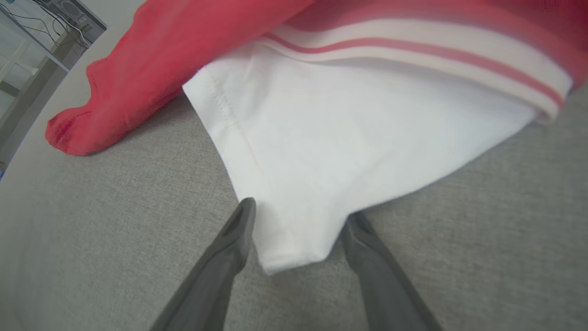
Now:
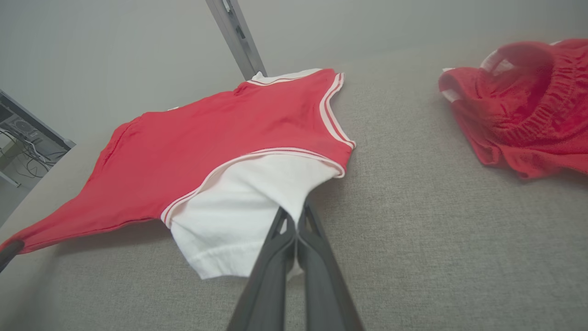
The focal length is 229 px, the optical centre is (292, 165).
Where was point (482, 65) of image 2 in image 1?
out of view
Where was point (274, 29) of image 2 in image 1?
out of view
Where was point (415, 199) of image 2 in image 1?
out of view
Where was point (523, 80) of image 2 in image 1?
out of view
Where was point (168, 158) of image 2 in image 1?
hidden
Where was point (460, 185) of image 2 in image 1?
out of view
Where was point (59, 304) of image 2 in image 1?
[51, 294]
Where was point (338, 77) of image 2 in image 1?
out of view
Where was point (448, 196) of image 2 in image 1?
out of view
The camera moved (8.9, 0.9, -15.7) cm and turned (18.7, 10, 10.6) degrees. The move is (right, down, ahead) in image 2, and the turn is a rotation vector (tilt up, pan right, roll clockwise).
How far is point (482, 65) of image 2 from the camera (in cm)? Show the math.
Same point in image 1: out of view, so can't triangulate
Depth by eye ≈ 21.5 cm
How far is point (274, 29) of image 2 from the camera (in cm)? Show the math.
Same point in image 1: out of view, so can't triangulate
Depth by eye ≈ 60.4 cm
